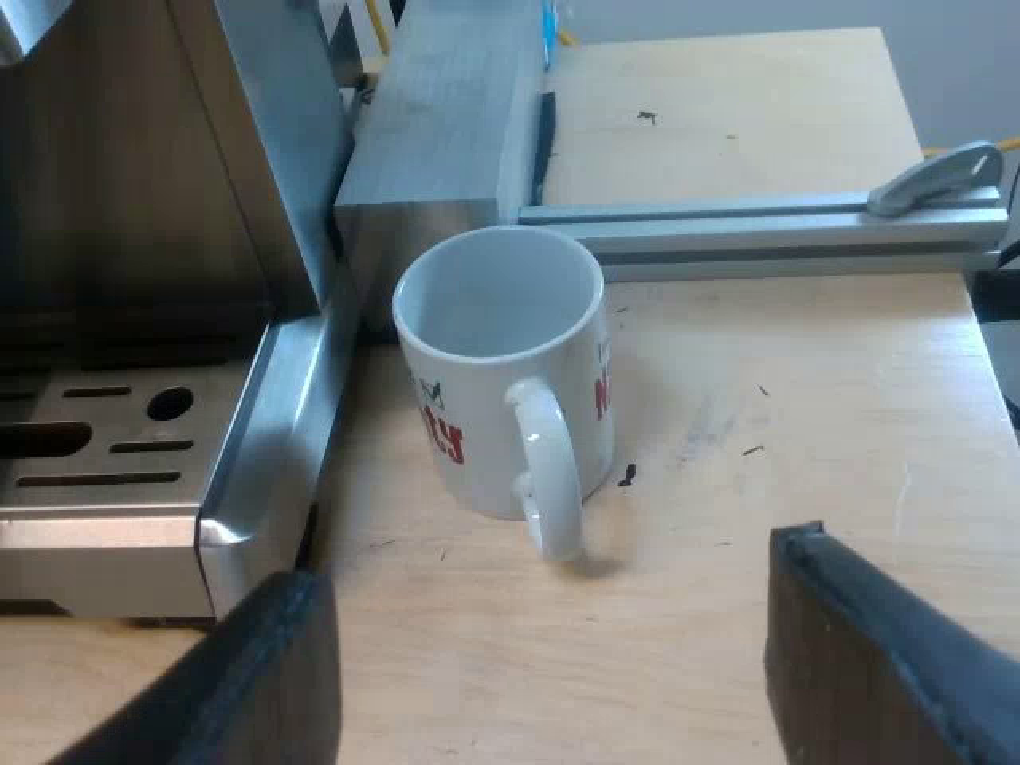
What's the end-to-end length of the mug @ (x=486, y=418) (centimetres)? 12.2
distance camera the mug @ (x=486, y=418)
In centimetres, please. 36.2
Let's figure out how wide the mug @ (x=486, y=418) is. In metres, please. 0.077
